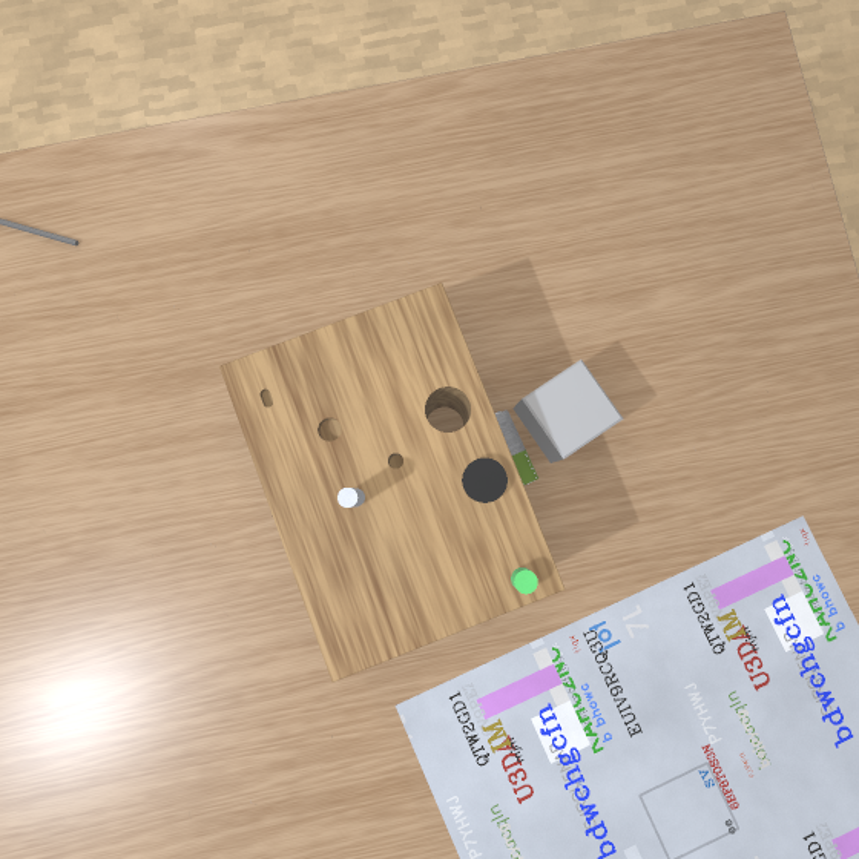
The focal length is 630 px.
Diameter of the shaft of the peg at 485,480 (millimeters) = 24
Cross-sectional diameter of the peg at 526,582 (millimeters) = 12
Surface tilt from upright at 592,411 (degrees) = 90
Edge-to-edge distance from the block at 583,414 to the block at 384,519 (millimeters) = 24
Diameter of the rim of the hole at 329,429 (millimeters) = 13
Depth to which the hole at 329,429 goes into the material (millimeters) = 7
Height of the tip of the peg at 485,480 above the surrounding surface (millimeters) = 6
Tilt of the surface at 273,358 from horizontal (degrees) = 0
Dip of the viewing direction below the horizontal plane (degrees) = 84
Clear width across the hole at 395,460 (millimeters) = 9
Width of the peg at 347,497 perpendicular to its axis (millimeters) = 10
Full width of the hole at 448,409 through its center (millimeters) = 26
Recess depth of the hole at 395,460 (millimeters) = 17
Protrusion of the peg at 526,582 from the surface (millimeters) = 13
